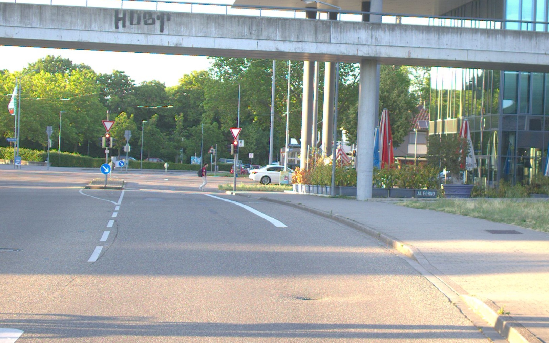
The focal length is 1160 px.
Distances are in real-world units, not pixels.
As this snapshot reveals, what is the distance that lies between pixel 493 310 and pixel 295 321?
2.01m

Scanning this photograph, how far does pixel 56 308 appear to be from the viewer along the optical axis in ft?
38.1

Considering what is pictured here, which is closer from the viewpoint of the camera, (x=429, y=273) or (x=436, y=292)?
(x=436, y=292)

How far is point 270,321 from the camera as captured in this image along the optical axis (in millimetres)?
10937

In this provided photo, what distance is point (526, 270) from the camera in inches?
634

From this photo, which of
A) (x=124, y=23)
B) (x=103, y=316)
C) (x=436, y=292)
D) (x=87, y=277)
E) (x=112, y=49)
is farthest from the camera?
(x=112, y=49)

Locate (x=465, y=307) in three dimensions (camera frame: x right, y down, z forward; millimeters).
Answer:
(1988, 1410, 12087)

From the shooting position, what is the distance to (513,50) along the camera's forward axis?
4476cm

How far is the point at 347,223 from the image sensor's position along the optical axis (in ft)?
91.5

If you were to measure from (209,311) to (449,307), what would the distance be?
8.17 feet

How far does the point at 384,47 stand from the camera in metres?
44.1

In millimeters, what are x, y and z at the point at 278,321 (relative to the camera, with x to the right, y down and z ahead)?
(37, 1406, 10958)

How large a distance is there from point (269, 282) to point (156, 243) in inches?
263

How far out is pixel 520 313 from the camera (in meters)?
11.0

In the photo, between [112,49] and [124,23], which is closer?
[124,23]

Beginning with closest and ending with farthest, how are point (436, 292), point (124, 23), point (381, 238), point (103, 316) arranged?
1. point (103, 316)
2. point (436, 292)
3. point (381, 238)
4. point (124, 23)

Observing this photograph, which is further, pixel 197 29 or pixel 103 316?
pixel 197 29

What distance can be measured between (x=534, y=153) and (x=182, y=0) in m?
31.7

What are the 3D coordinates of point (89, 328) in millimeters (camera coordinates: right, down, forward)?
(-1656, 1395, 10351)

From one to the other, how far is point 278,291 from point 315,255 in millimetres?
4880

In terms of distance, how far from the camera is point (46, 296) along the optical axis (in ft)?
41.5

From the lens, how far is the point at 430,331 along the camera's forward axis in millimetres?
10387

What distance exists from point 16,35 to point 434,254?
2796 cm
